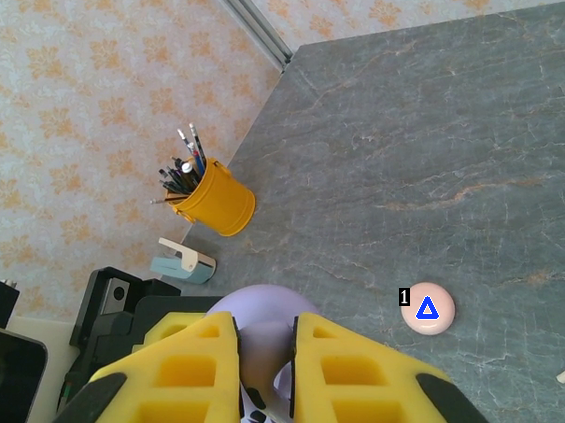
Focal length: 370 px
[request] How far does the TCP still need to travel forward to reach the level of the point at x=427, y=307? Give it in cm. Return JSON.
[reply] {"estimate_cm": 19.6}
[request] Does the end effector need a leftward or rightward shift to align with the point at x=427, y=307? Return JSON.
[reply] {"estimate": "right"}
